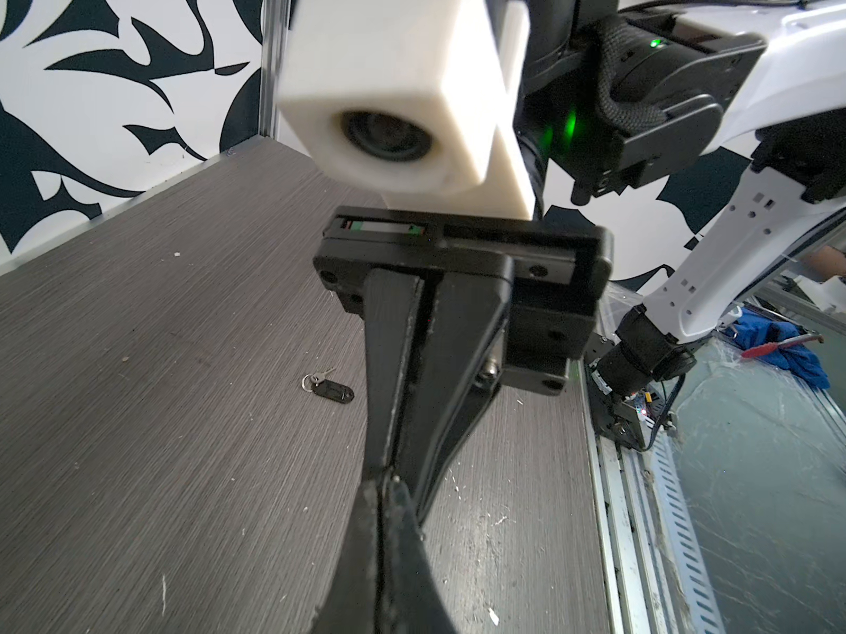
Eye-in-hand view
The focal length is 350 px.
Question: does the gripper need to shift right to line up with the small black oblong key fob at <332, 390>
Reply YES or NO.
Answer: NO.

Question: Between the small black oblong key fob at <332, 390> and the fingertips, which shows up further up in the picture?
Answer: The small black oblong key fob at <332, 390>.

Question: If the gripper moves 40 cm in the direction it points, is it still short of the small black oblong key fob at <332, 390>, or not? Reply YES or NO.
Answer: NO.

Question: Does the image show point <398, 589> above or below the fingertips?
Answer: Below.

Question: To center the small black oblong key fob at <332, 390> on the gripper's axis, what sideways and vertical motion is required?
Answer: Left: 5.0 cm; down: 18.1 cm.

